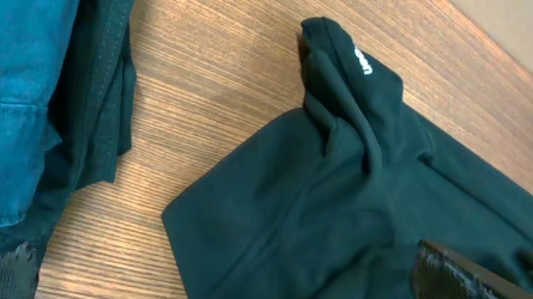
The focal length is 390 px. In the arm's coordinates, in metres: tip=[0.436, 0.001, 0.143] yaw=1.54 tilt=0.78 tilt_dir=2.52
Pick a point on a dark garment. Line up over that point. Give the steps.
Dark garment: pixel (296, 227)
Where the gripper would land: (96, 215)
Error right in the picture ≈ 0.127 m
Error up in the picture ≈ -0.010 m
Picture right, in the arm's axes = (cos(yaw), sin(yaw)) = (cos(1.54), sin(1.54)) = (0.031, 1.000)
Picture up, in the arm's axes = (-sin(yaw), cos(yaw)) = (-1.000, 0.031)
Move = error right × picture right + error up × picture up = 0.127 × (0.031, 1.000) + (-0.010) × (-1.000, 0.031) = (0.014, 0.127) m
Target = tip + move = (0.436, 0.001) + (0.014, 0.127) = (0.450, 0.128) m
Length of the move = √(0.014² + 0.127²) = 0.128 m
Lined up before moving (within 0.02 m)? 0.128 ≥ 0.02, so no
